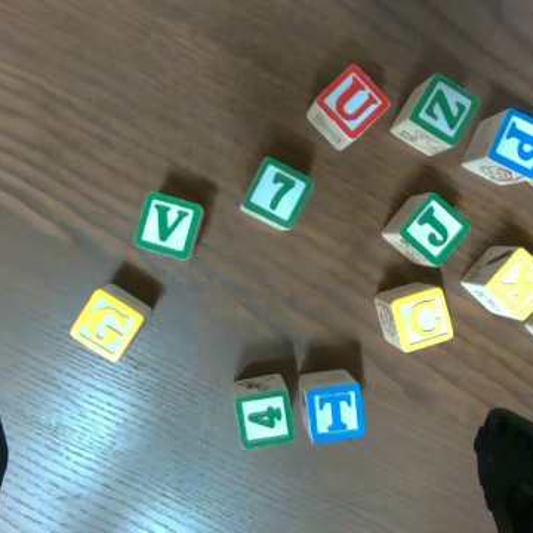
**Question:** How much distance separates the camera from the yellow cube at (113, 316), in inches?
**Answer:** 10.1

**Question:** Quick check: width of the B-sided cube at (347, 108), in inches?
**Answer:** 1.5

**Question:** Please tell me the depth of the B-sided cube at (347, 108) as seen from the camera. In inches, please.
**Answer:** 10.0

